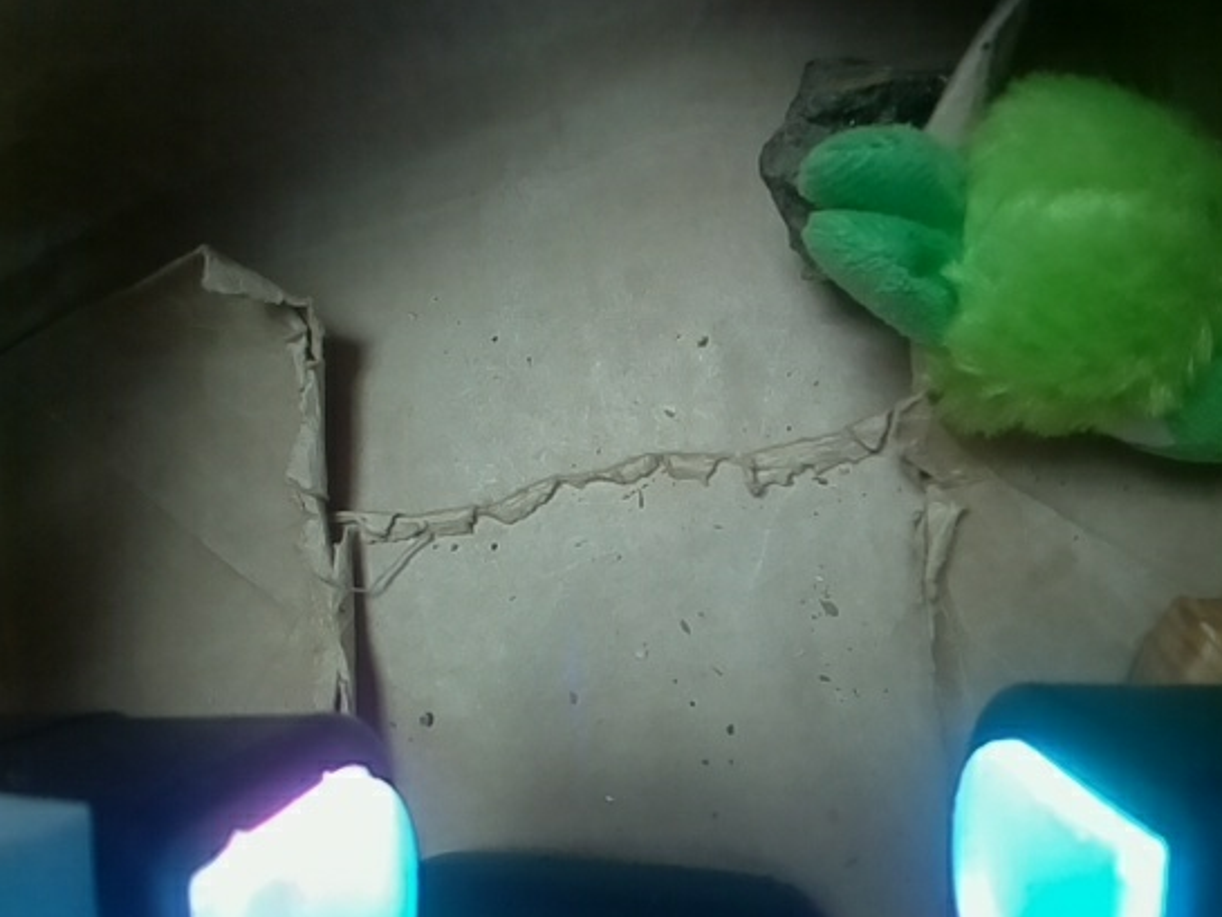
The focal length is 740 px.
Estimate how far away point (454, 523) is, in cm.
13.7
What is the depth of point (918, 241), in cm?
8.9
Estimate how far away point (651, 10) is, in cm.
13.2
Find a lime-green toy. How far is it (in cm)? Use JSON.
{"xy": [1093, 272], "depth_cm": 8.0}
